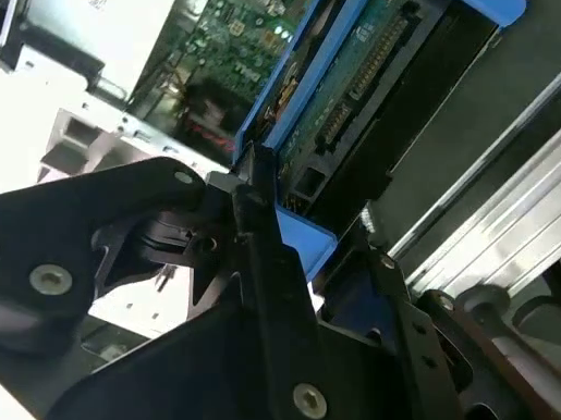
**Tell which is farther away: the disk at x=361, y=59 or the spot at pixel x=191, y=353.**
disk at x=361, y=59

**Next: the spot at pixel x=446, y=332 or the spot at pixel x=473, y=145, which is closer to the camera?**
spot at pixel x=446, y=332

**What's the straight distance from the disk at x=361, y=59 over to the spot at pixel x=443, y=257, in centimeters?**
50.8

**depth of the spot at pixel x=295, y=266
(Unit: centimeters)**
9.1

**Where along the depth axis is the spot at pixel x=122, y=223, counting from the camera, in centimeters?**
8.9

**At what distance from the camera does the spot at pixel x=443, y=257 appear, in centimeters?**
57.8

